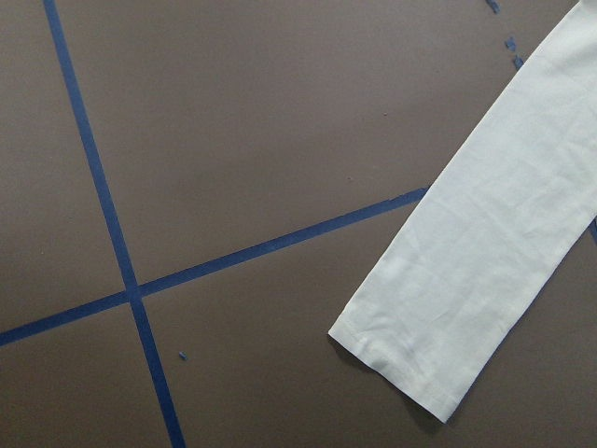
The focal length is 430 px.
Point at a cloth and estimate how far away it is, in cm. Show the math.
Pixel: (490, 232)
Edge pixels: (451, 161), (569, 247)
Size in pixels = √((569 - 451)² + (247 - 161)²) = 146 px
Real size ≈ 12.8 cm
Distance from the camera = focal length · real size / size in pixels = 430 · 12.8 / 146 = 37.7 cm
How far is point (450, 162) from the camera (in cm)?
38.9
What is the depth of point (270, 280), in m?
0.363
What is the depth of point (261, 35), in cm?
40.0
